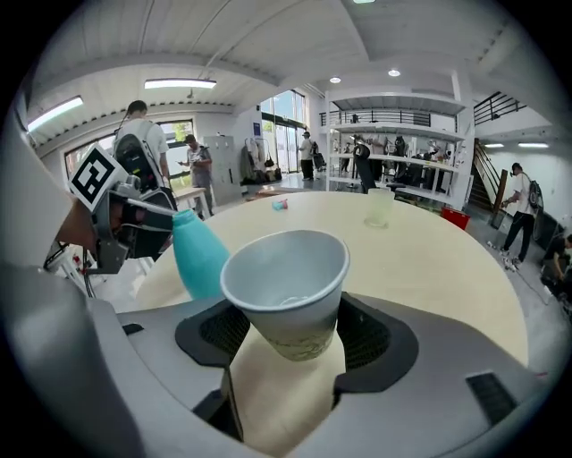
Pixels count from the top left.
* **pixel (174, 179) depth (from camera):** 9 feet.
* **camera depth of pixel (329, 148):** 6 feet.
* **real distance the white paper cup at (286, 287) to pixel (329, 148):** 7 feet.
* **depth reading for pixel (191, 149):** 7 feet.
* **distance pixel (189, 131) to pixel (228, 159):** 5 feet.
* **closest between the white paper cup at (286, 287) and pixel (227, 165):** The white paper cup at (286, 287).
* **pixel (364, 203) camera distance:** 2 feet.
